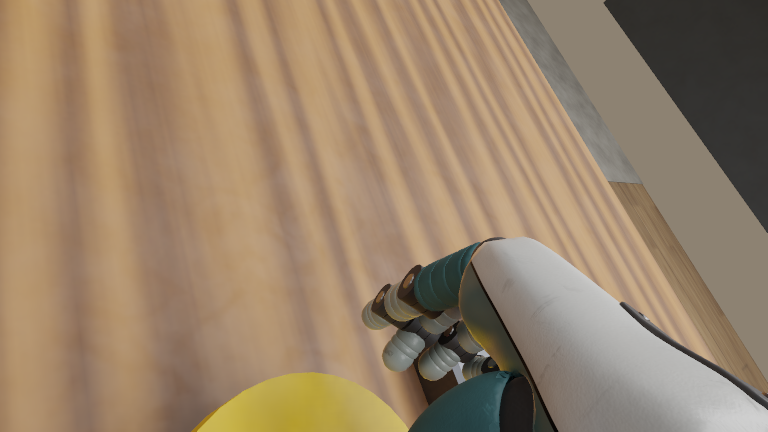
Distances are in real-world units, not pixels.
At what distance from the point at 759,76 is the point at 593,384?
755.3 centimetres

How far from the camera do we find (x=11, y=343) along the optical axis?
212mm

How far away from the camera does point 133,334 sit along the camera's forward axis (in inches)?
9.59

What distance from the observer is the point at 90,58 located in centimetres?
31.1

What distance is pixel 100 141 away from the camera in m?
0.286

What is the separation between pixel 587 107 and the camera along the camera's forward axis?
3890 mm

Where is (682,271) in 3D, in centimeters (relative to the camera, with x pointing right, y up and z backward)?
(209.8, -39.0, -329.2)

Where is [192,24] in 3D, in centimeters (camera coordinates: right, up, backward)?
(-15.7, 15.7, -38.5)

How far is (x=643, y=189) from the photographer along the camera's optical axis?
145.80 inches

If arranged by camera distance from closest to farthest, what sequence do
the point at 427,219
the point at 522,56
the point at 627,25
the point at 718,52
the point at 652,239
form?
the point at 427,219, the point at 522,56, the point at 652,239, the point at 718,52, the point at 627,25

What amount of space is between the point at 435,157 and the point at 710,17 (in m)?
7.516

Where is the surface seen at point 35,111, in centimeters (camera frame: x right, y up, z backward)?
(-20.2, 6.1, -27.2)

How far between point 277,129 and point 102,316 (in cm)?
19.6

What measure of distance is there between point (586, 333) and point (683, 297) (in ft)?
11.708

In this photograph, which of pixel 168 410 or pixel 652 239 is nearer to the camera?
pixel 168 410

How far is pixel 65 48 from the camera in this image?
0.304 meters

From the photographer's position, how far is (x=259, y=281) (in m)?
0.303

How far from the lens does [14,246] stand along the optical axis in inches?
9.12

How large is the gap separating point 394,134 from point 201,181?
8.66 inches

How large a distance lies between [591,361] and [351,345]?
0.252 m

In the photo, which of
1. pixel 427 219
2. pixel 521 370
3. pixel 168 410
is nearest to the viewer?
pixel 521 370

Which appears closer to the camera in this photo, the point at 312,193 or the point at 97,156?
the point at 97,156

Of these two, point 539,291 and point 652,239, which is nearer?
point 539,291
